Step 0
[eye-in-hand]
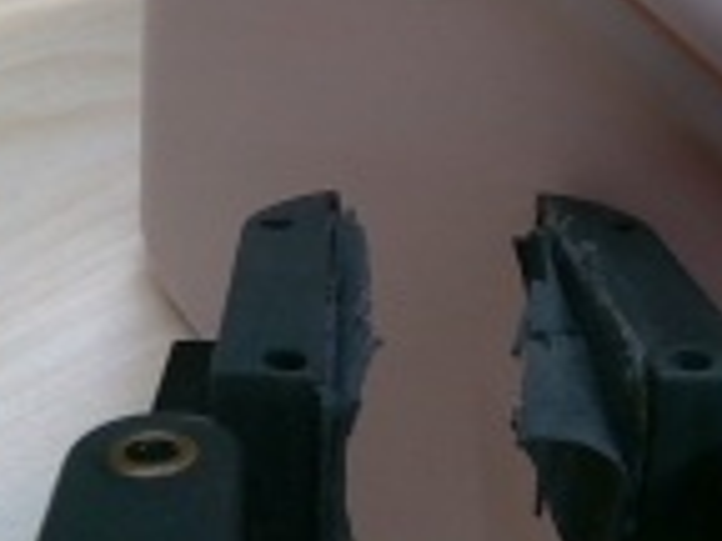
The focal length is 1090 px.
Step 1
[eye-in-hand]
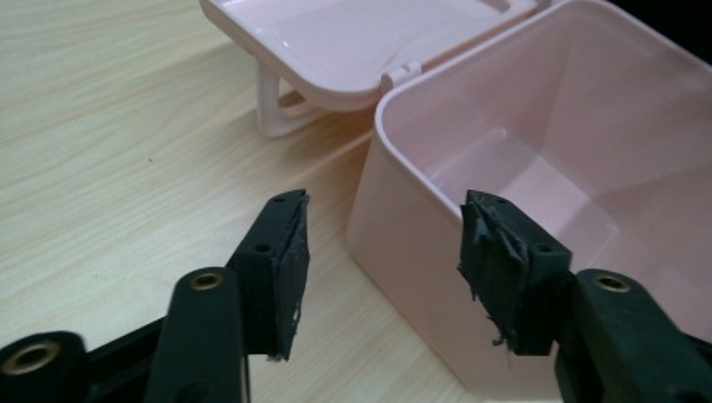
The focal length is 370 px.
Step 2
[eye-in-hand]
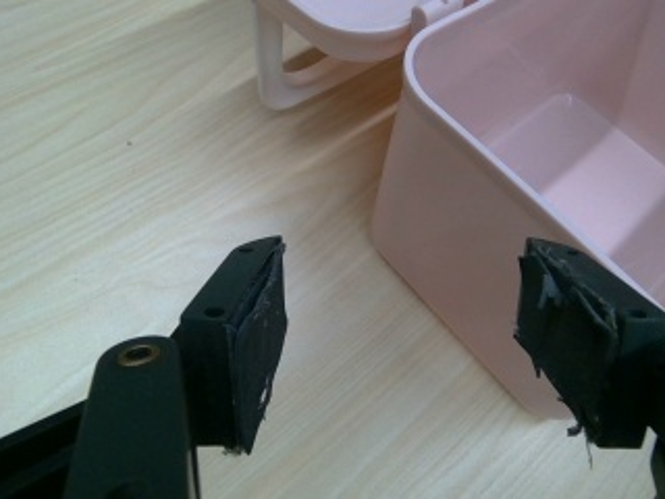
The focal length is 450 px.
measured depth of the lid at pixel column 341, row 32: 0.17 meters.
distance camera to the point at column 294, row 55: 0.33 meters.
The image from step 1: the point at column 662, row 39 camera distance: 0.23 meters.
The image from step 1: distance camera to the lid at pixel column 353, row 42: 0.23 meters.
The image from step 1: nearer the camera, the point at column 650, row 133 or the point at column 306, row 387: The point at column 306, row 387.
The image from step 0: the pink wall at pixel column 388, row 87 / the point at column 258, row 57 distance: 0.04 meters.
